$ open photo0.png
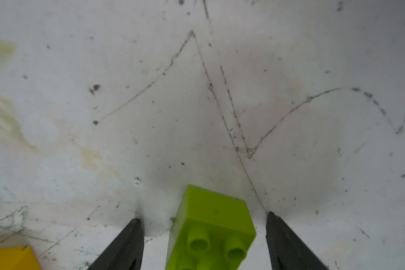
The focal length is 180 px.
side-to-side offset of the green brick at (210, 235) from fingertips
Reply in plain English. Laterally, the green brick at (210, 235) lies away from the gripper tips by 0.1 inches right.
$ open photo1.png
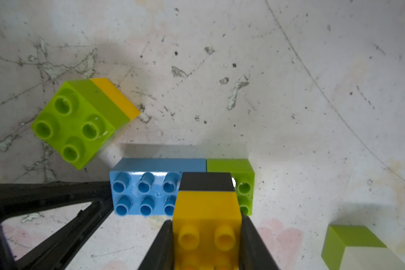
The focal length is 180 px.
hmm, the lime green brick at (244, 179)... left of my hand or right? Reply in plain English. In the photo, the lime green brick at (244, 179) is found to the right of the gripper.
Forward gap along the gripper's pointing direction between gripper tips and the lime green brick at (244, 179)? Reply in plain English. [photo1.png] Only counting the approach direction, the lime green brick at (244, 179) is forward of the fingertip plane by 1.2 inches.
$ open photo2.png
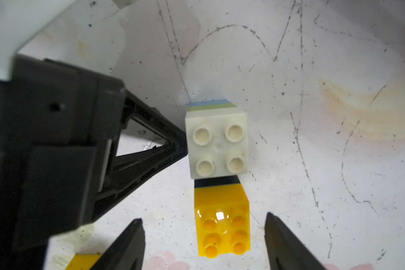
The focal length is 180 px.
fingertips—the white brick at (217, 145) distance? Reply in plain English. The Euclidean distance from the gripper fingertips to the white brick at (217, 145) is 1.6 inches.
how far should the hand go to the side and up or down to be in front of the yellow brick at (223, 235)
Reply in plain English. Lining the jaws up with the yellow brick at (223, 235) requires a translation of 0.4 inches right and 0.5 inches down.
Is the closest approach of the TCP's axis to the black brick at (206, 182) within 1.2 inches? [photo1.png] yes
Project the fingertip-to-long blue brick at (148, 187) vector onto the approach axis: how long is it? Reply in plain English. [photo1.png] The long blue brick at (148, 187) lies ahead of the gripper tips, along the gripper axis, by 1.1 inches.
